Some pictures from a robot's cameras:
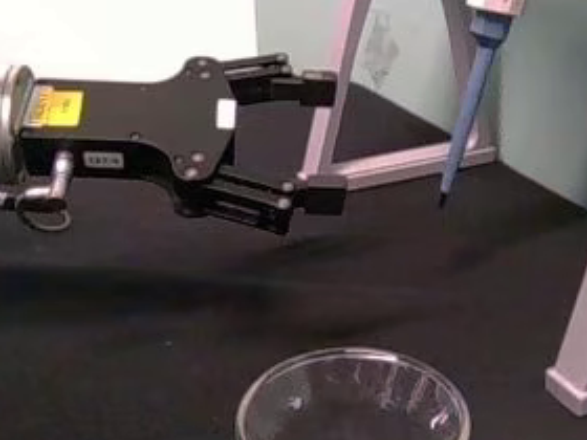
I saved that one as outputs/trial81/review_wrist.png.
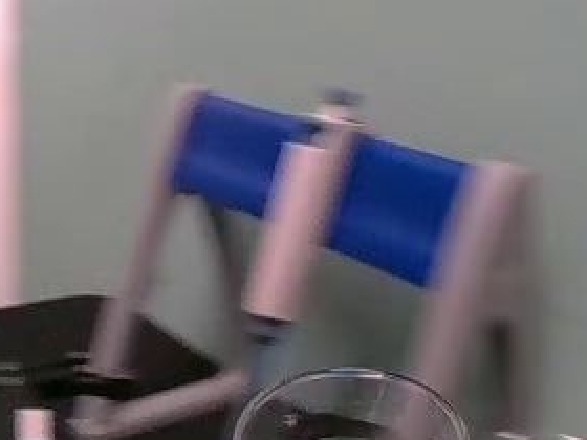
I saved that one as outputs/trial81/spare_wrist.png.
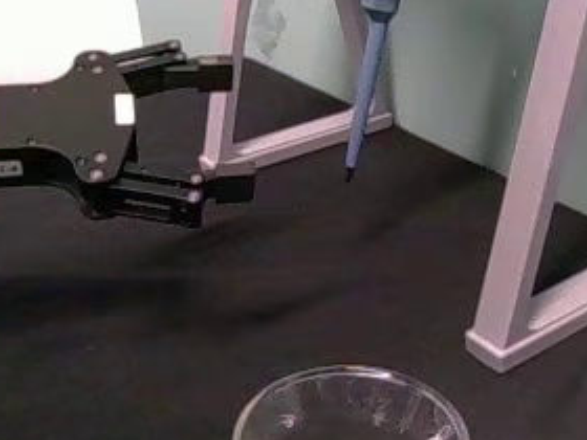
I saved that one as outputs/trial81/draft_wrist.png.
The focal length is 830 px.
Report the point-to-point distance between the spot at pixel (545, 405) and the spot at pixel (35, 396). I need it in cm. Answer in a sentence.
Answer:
The distance separating the spot at pixel (545, 405) and the spot at pixel (35, 396) is roughly 24.1 cm.
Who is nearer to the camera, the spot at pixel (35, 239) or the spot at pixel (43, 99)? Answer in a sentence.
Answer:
Depth-wise, of the spot at pixel (35, 239) and the spot at pixel (43, 99), the nearer is the spot at pixel (43, 99).
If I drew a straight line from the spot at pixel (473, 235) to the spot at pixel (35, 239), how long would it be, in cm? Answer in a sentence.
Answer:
The spot at pixel (473, 235) and the spot at pixel (35, 239) are 28.1 cm apart.
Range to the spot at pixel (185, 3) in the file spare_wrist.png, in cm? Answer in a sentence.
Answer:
The camera sees the spot at pixel (185, 3) in the file spare_wrist.png at a depth of 75.6 cm.
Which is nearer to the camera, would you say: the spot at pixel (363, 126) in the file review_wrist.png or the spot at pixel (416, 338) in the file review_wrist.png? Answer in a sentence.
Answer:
Between the spot at pixel (416, 338) in the file review_wrist.png and the spot at pixel (363, 126) in the file review_wrist.png, the nearer to the camera turns out to be the spot at pixel (416, 338) in the file review_wrist.png.
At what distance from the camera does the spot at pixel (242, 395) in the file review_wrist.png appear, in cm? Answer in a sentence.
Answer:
Relative to the camera, the spot at pixel (242, 395) in the file review_wrist.png sits at a depth of 39.8 cm.
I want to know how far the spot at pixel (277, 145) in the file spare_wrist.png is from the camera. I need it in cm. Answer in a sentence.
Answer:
The estimated depth of the spot at pixel (277, 145) in the file spare_wrist.png from the camera is 52.4 cm.
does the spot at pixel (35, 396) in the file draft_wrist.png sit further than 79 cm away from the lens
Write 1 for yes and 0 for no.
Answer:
0
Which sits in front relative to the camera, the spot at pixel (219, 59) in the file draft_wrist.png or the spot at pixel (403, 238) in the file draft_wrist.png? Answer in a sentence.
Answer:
The spot at pixel (219, 59) in the file draft_wrist.png and the spot at pixel (403, 238) in the file draft_wrist.png differ in depth, and the closer of them is the spot at pixel (219, 59) in the file draft_wrist.png.
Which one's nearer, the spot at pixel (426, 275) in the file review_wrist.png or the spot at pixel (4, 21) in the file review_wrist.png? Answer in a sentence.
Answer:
Comparing the spot at pixel (426, 275) in the file review_wrist.png with the spot at pixel (4, 21) in the file review_wrist.png, the nearer to the camera is the spot at pixel (426, 275) in the file review_wrist.png.
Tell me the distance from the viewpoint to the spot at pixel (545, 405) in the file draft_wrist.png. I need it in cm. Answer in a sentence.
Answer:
The spot at pixel (545, 405) in the file draft_wrist.png has a depth from the camera of 37.1 cm.
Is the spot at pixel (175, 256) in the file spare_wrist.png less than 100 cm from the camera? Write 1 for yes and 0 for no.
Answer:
1
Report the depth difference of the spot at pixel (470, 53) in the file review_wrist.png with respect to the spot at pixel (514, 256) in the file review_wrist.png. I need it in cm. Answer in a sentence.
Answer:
The distance from the camera to the spot at pixel (470, 53) in the file review_wrist.png minus the distance to the spot at pixel (514, 256) in the file review_wrist.png comes out to 10.5 cm.
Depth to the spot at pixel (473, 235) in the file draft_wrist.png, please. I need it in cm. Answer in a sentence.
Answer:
The camera sees the spot at pixel (473, 235) in the file draft_wrist.png at a depth of 50.9 cm.
